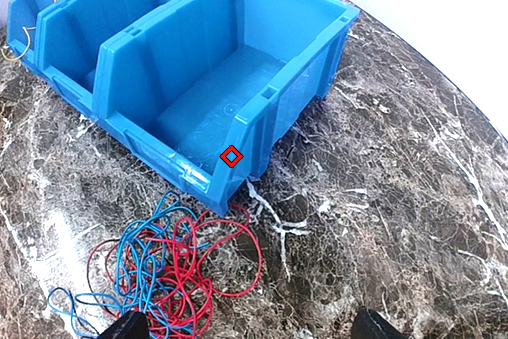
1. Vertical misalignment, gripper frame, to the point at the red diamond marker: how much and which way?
Up: 1.5 cm.
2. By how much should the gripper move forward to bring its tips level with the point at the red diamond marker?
About 12.2 cm.
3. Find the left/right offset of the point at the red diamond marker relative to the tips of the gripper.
Left: 1.2 cm.
